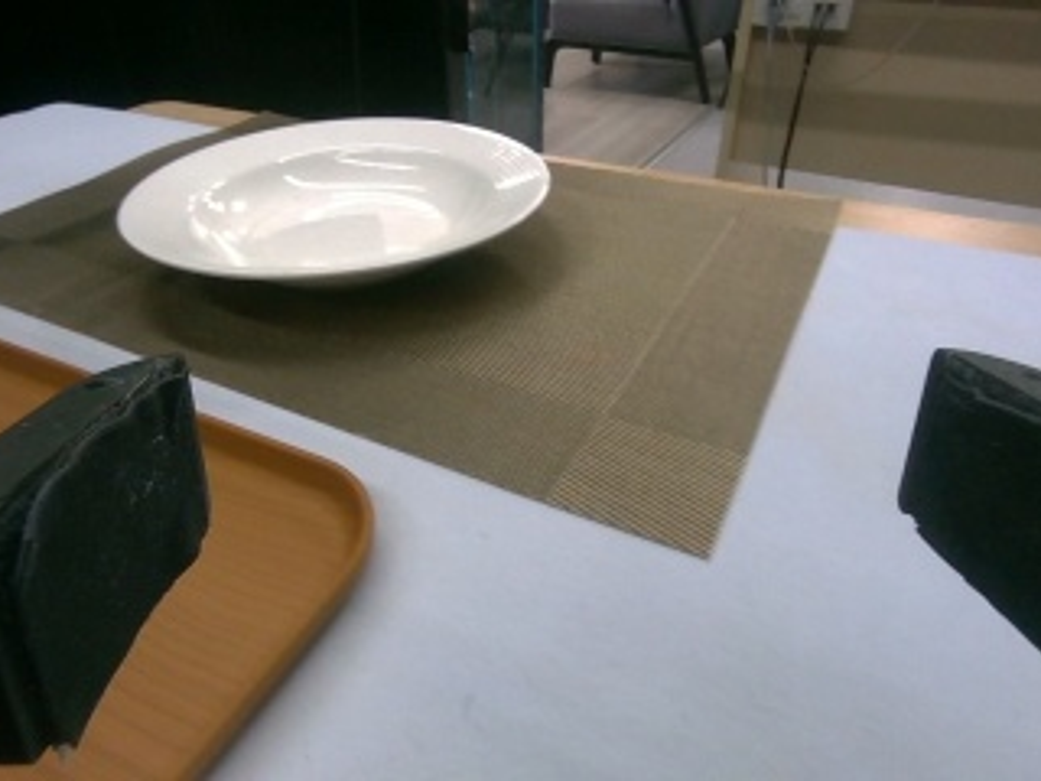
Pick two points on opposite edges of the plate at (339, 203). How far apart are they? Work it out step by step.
Actual size ≈ 20.4 cm
Edges: (118, 217), (546, 188)
Size in pixels = √((546 - 118)² + (217 - 188)²) = 429 px
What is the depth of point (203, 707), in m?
0.166
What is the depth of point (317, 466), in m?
0.221
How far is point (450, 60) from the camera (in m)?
1.557
